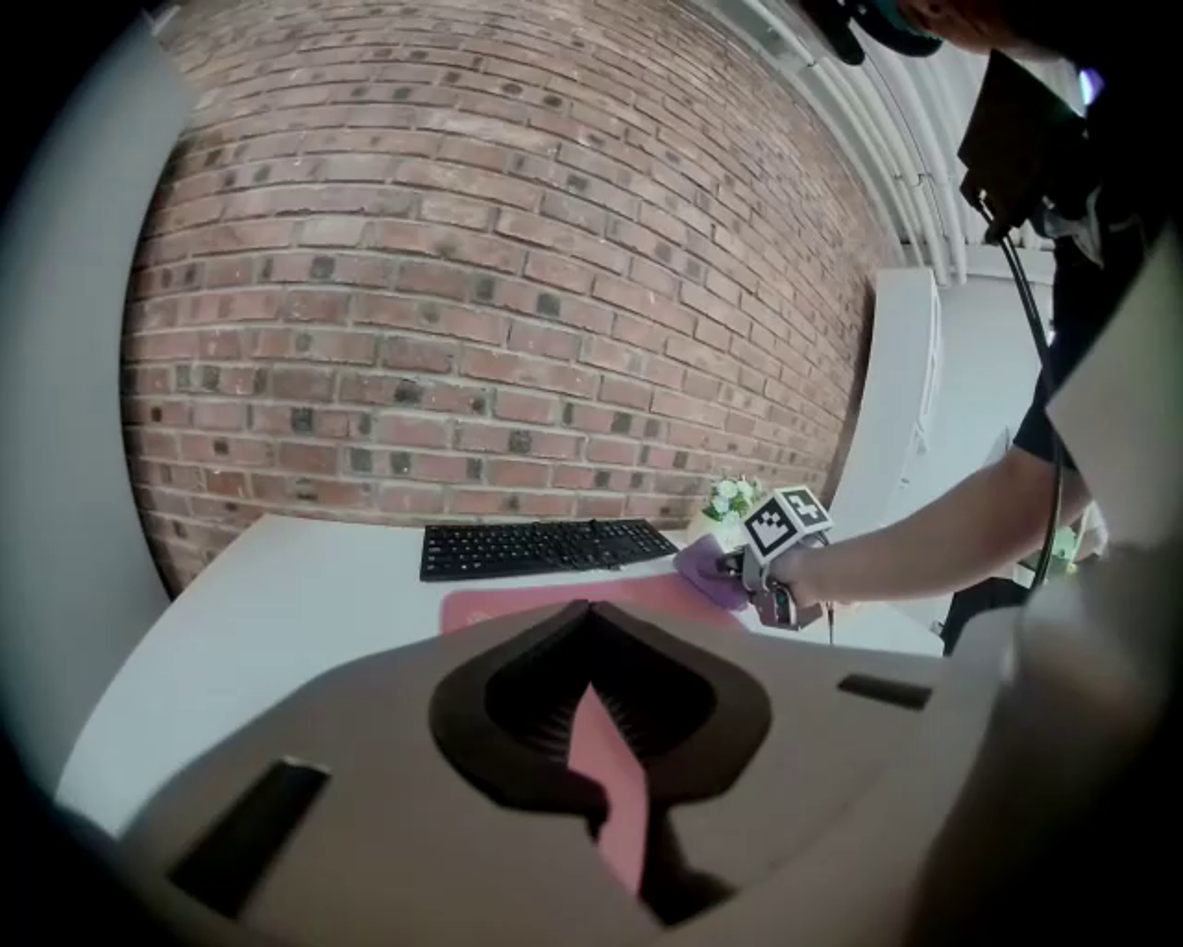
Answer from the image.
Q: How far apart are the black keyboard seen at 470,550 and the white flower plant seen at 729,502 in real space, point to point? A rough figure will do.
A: 47 cm
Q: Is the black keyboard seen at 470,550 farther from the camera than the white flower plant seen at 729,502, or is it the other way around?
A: The white flower plant
